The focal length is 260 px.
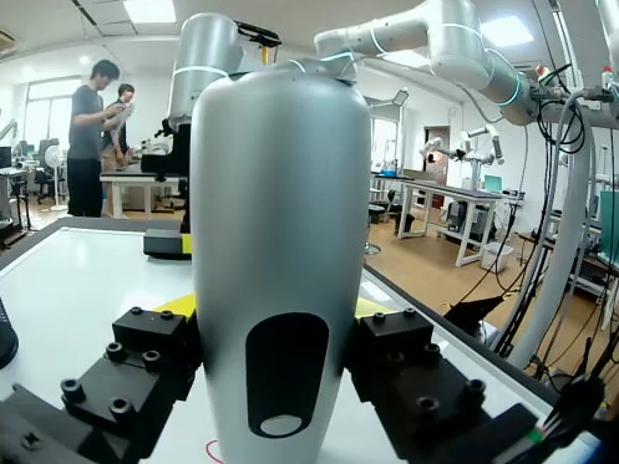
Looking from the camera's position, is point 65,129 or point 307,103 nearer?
point 307,103

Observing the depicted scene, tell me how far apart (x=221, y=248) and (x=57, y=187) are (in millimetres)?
5030

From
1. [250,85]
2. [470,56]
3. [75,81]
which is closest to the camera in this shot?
[250,85]

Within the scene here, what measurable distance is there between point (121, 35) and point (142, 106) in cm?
173.6

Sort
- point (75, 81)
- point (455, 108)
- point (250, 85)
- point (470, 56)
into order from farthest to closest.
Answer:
1. point (455, 108)
2. point (75, 81)
3. point (470, 56)
4. point (250, 85)

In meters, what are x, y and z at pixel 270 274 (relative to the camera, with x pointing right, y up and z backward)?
(-0.010, -0.011, -0.067)

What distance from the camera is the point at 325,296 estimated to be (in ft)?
0.24

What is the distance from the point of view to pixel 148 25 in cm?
210.1

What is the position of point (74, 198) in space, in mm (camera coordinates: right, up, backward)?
(-1716, 191, -1351)

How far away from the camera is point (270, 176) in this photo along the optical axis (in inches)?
2.44

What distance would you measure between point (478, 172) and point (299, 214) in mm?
3990

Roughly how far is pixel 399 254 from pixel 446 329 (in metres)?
2.64

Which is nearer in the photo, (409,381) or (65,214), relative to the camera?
(409,381)

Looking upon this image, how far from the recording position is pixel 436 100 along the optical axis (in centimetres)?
514.1

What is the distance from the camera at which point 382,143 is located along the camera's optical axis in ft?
17.07

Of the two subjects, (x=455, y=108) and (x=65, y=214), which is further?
(x=455, y=108)

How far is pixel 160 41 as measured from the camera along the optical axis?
2.57 metres

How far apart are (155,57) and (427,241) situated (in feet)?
16.73

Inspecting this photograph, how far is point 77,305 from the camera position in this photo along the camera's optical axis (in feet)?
0.65

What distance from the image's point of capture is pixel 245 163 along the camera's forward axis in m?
0.06

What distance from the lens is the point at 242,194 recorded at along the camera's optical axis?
0.06 m

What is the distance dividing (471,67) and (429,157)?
3106 mm

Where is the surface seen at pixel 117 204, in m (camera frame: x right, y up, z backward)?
(-1.189, 0.141, -1.322)
